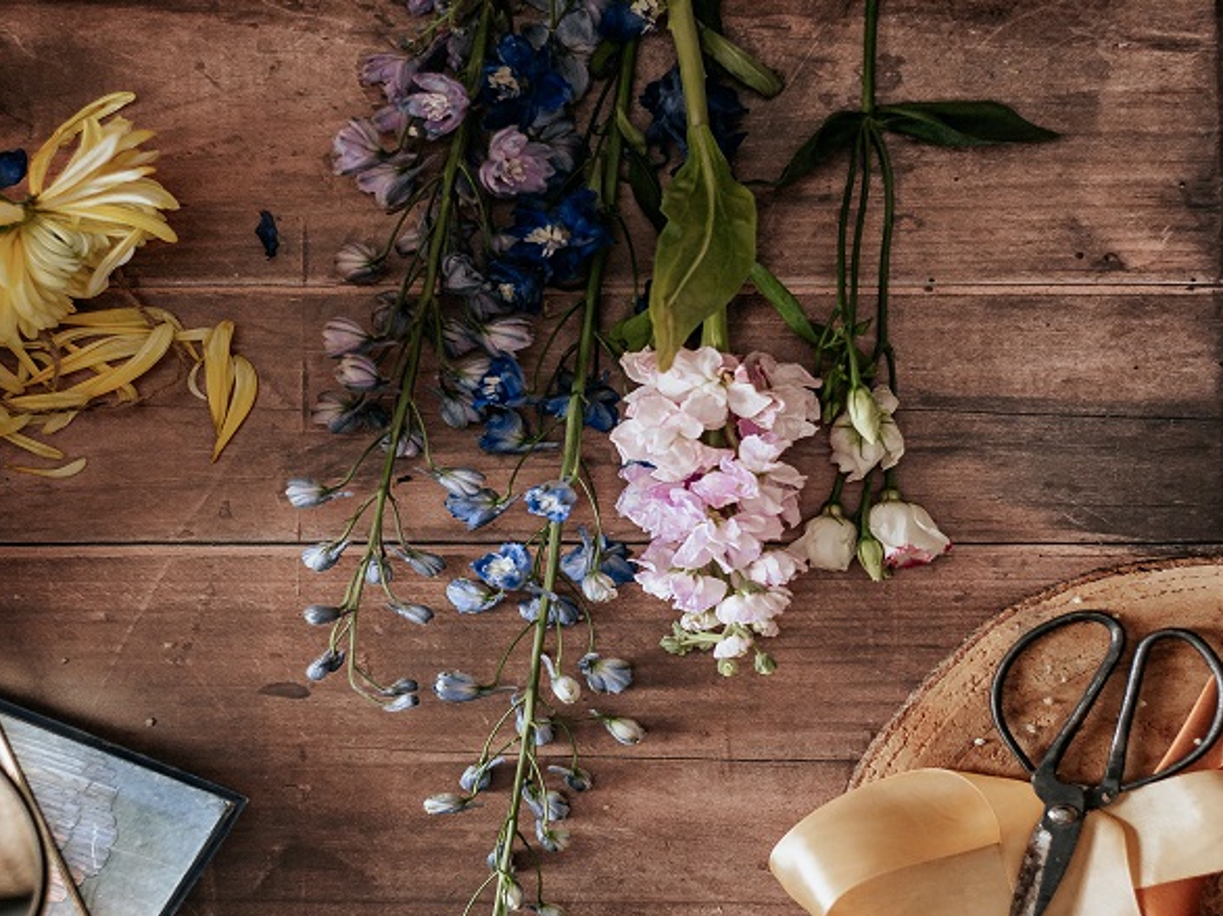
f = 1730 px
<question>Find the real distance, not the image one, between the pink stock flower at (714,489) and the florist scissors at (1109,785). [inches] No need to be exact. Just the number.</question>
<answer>8</answer>
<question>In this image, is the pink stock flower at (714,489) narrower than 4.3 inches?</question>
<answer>yes</answer>
